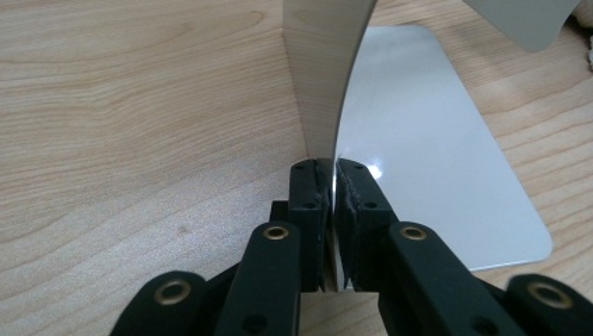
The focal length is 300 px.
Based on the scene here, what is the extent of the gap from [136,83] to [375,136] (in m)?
0.11

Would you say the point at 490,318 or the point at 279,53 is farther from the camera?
the point at 279,53

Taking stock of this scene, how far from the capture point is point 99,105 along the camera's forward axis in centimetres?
13.2

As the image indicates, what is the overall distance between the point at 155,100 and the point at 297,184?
0.287 feet

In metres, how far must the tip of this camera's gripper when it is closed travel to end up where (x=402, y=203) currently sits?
0.03

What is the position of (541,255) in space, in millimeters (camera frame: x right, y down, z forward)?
(89, 32, 110)

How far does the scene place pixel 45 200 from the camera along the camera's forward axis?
108 mm

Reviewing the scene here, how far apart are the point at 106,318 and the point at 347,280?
0.07 m

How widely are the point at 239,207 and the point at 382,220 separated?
5.7cm

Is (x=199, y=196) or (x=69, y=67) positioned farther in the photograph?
(x=69, y=67)

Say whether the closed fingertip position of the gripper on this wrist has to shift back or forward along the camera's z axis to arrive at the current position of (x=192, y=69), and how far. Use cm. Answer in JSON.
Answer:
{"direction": "forward", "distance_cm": 3.4}

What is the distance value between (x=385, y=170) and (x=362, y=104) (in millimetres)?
42

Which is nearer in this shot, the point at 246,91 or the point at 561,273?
the point at 561,273

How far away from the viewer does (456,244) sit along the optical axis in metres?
0.10

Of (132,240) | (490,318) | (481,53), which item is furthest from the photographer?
(481,53)

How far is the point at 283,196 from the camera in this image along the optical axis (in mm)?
115

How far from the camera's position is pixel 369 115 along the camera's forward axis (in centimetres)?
14.0

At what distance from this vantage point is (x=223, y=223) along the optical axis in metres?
0.11

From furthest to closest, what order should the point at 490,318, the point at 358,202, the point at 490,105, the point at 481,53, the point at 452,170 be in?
the point at 481,53 > the point at 490,105 > the point at 452,170 > the point at 358,202 > the point at 490,318

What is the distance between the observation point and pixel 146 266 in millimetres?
98

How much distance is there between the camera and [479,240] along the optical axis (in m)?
0.11

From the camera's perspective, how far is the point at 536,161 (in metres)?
0.13

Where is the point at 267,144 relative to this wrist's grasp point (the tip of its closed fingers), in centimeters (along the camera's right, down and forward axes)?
(-2.2, -1.7, 1.4)

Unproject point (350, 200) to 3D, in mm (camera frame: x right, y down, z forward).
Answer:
(14, 9, 80)

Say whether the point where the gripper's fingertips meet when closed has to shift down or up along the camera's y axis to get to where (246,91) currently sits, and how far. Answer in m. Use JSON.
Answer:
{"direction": "up", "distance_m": 0.043}

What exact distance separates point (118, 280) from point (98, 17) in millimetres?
145

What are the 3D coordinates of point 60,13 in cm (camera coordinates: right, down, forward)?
(-12.7, -8.4, 16.2)
